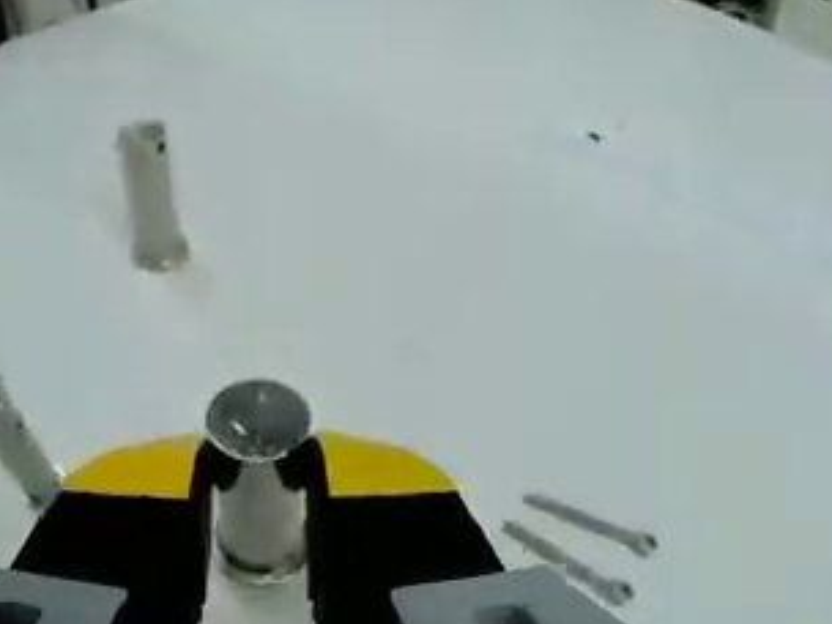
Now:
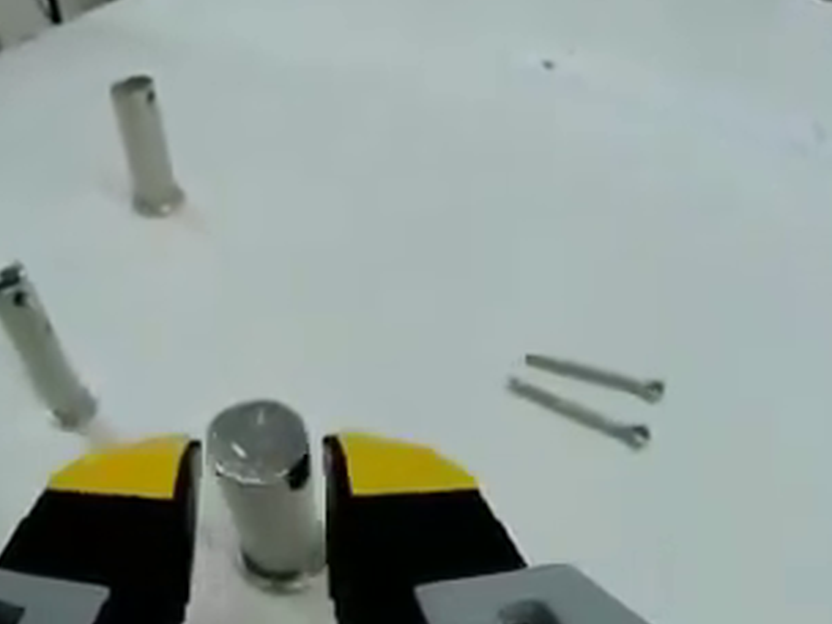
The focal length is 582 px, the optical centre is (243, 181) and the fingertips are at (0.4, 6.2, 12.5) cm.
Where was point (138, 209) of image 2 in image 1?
[138, 261]
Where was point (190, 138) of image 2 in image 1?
[200, 176]
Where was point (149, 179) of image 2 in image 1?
[153, 230]
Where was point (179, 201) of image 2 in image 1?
[182, 255]
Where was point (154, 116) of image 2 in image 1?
[163, 166]
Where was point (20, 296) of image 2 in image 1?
out of view
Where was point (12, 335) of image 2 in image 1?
out of view
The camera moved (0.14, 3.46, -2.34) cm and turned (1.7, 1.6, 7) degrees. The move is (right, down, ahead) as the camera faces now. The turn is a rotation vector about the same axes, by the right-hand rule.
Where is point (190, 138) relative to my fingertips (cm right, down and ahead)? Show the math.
In image 1: (200, 176)
Lens distortion: small
With the camera's turn undone = (200, 176) rotated by (-1.7, -1.6, -7) degrees = (184, 200)
Disparity in y = 200 − 138 = 62 px
Pixels from centre = 200 − 181 = 19 px
Depth = (focal length × move down − pixels from centre × move ahead) / disparity = (582 × 3.46 − 19 × (-2.34)) / 62 = (2013.72 − (-44.46)) / 62 = 2058.18 / 62 = 33.2 cm
Right of the camera = (x − centre x) × depth / focal length = (190 − 243) × 33.2 / 582 = -3.0 cm
Down from the camera = (y − centre y) × depth / focal length = (138 − 181) × 33.2 / 582 = -2.5 cm
Offset = (right, down, depth) − fingertips = (-3.0, -2.5, 33.2) − (0.4, 6.2, 12.5) = (-3.4, -8.7, 20.7) cm
Is that point where the fingertips would close? no
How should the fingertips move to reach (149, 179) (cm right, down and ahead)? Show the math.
In image 1: (153, 230)
Lens distortion: small
With the camera's turn undone = (153, 230) rotated by (-1.7, -1.6, -7) degrees = (144, 259)
Disparity in y = 259 − 179 = 80 px
Pixels from centre = 259 − 181 = 78 px
Depth = (focal length × move down − pixels from centre × move ahead) / disparity = (582 × 3.46 − 78 × (-2.34)) / 80 = (2013.72 − (-182.52)) / 80 = 2196.24 / 80 = 27.5 cm
Right of the camera = (x − centre x) × depth / focal length = (149 − 243) × 27.5 / 582 = -4.4 cm
Down from the camera = (y − centre y) × depth / focal length = (179 − 181) × 27.5 / 582 = -0.1 cm
Offset = (right, down, depth) − fingertips = (-4.4, -0.1, 27.5) − (0.4, 6.2, 12.5) = (-4.8, -6.3, 15.0) cm
Is that point where the fingertips would close? no
